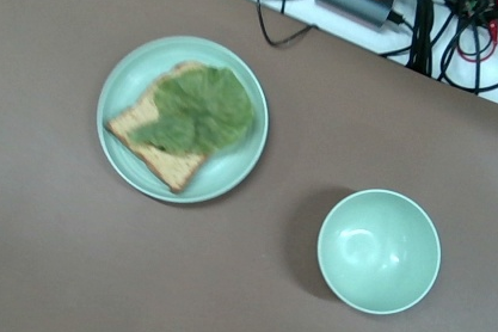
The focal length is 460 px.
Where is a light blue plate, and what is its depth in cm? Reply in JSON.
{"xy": [153, 59], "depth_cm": 56.5}
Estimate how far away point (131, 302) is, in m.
0.539
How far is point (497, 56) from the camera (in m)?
0.596
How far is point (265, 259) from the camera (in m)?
0.549
